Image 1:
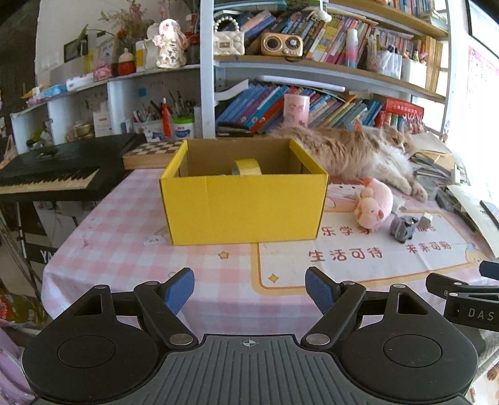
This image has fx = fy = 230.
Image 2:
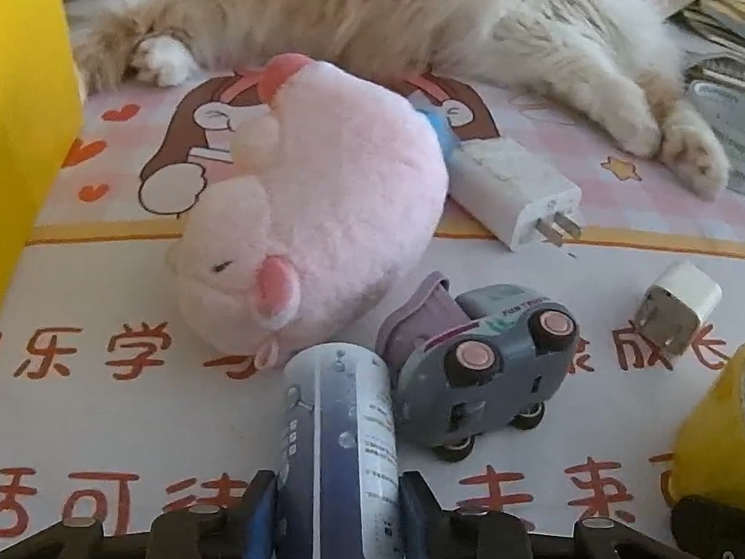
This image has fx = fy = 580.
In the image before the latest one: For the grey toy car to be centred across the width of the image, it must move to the left.
